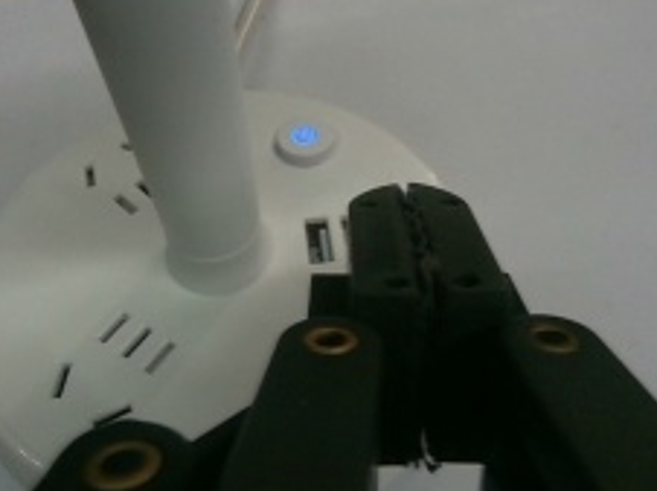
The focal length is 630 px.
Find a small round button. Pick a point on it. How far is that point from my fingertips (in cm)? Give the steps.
Where the fingertips would meet: at (397, 260), depth ≈ 11.4 cm
Small round button: at (306, 138), depth ≈ 16.6 cm
Ahead = object depth - fingertip depth = 16.6 - 11.4 = 5.2 cm
Right of the fingertips ≈ -1.9 cm
Down from the fingertips ≈ -2.9 cm
Straight-line distance = sqrt(ahead^2 + right^2 + down^2) = sqrt(5.2^2 + (-1.9)^2 + (-2.9)^2) = 6.2 cm
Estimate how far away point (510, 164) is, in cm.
20.5
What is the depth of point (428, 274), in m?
0.080
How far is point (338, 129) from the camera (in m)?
0.171
